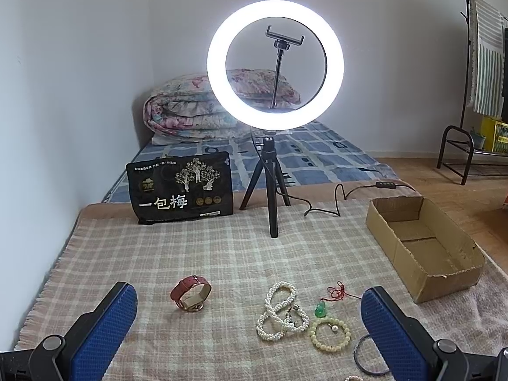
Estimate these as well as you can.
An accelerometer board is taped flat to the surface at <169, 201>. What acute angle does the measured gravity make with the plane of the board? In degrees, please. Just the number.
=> 15
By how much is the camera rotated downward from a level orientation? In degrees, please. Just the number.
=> 25
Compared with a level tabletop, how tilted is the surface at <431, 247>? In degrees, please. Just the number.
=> 2
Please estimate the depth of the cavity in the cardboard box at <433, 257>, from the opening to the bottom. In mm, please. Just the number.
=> 57
